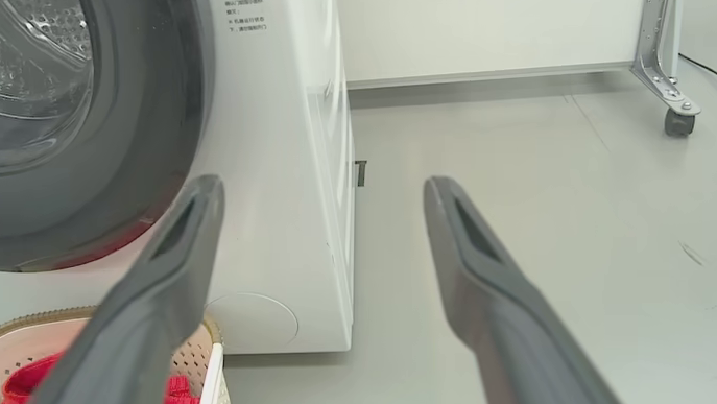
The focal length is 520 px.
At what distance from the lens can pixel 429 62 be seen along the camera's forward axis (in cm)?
100.2

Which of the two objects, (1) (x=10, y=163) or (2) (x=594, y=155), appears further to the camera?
(2) (x=594, y=155)

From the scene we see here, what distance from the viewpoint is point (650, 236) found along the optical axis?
0.743 metres

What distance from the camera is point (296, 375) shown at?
60.1 cm

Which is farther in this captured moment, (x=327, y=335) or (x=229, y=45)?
(x=327, y=335)

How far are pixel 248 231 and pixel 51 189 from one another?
6.86 inches

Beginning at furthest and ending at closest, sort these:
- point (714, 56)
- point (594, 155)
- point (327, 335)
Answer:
1. point (714, 56)
2. point (594, 155)
3. point (327, 335)

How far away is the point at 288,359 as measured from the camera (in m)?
0.615

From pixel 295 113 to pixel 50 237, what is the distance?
0.244 meters

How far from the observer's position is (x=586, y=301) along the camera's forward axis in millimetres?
668

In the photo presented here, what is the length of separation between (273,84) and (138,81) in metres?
0.098

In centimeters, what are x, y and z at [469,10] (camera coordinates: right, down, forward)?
(20.1, -34.8, 93.1)

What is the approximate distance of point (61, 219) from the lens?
0.416 metres

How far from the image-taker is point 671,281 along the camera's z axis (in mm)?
681

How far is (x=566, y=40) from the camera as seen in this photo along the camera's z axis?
0.969 m

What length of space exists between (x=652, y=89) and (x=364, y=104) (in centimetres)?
52.9

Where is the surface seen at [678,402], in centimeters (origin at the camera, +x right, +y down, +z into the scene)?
(31.6, 19.7, 56.1)

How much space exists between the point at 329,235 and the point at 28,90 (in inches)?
11.93

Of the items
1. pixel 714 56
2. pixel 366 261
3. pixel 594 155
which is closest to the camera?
pixel 366 261

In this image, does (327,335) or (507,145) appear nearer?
(327,335)

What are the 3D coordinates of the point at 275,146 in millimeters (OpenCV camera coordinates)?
(-69, -44, 413)

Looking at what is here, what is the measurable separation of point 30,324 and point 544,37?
3.040 feet

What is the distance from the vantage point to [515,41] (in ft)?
3.183
